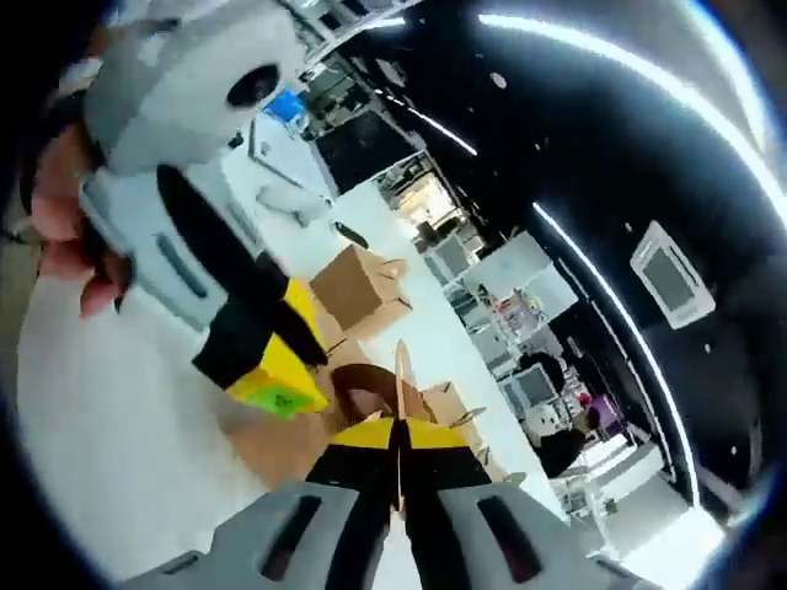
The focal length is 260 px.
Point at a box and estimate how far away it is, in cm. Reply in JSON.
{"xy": [357, 288], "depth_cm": 29.4}
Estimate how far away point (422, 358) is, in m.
0.463
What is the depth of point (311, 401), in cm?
10.7
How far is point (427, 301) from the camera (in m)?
0.689
